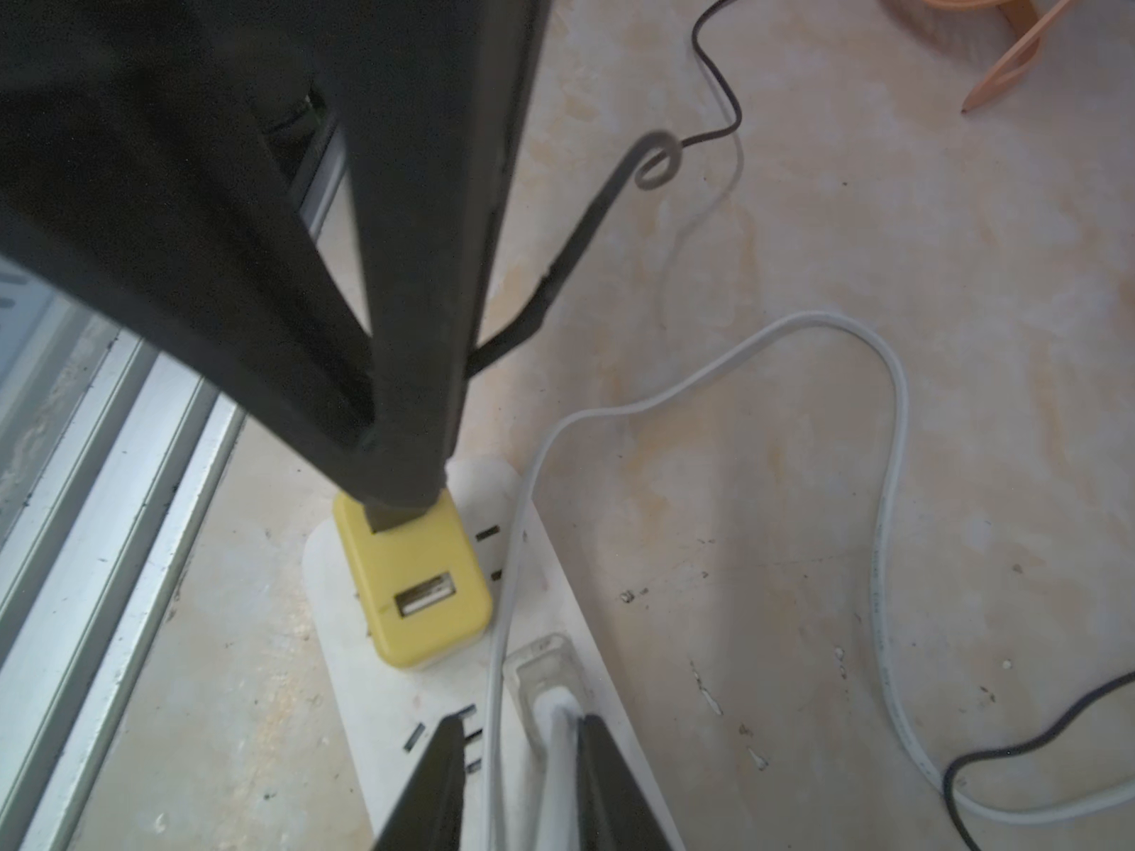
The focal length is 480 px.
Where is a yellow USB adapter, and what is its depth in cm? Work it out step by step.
Pixel: (413, 591)
Edges: (356, 586), (473, 549)
Size in pixels = √((473 - 356)² + (586 - 549)²) = 123 px
Actual size ≈ 2.6 cm
Depth = focal length · actual size / size in pixels = 480 · 2.6 / 123 = 10.1 cm
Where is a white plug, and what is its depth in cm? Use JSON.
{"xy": [545, 663], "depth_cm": 15.4}
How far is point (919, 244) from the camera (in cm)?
23.5
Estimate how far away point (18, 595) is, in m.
0.161
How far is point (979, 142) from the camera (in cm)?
26.1
